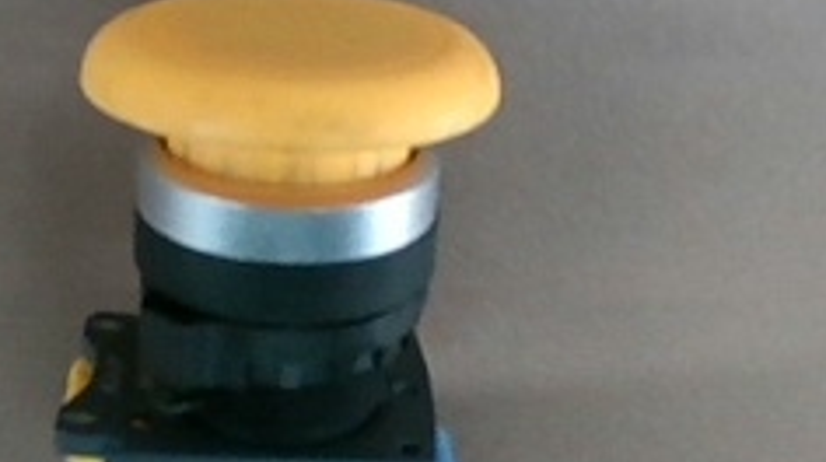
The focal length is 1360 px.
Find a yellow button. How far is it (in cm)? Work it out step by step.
Pixel: (260, 82)
Edges: (82, 85), (498, 85)
Size in the image = 498 - 82 = 416 px
True size ~ 4.2 cm
Depth = focal length * true size / size in the image = 1360 * 4.2 / 416 = 13.7 cm
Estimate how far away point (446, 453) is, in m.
0.150
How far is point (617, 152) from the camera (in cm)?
17.1
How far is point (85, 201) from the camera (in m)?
0.165
